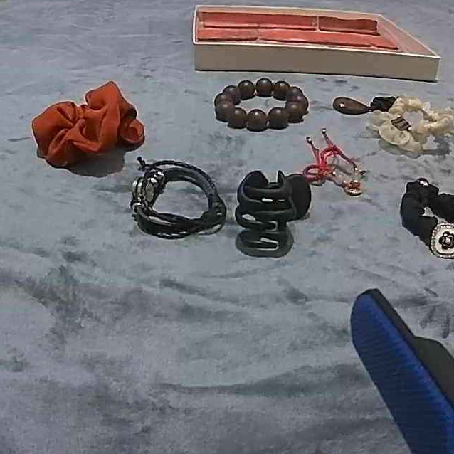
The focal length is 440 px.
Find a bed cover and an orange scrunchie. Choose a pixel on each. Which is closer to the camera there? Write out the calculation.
Bed cover: at (173, 437), depth: about 16.0 cm
Orange scrunchie: at (70, 132), depth: about 33.6 cm
Compare the depths: 16.0 < 33.6
Closer to the camera: bed cover
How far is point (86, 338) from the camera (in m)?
0.21
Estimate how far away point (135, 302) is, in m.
0.23
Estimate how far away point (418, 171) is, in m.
0.33
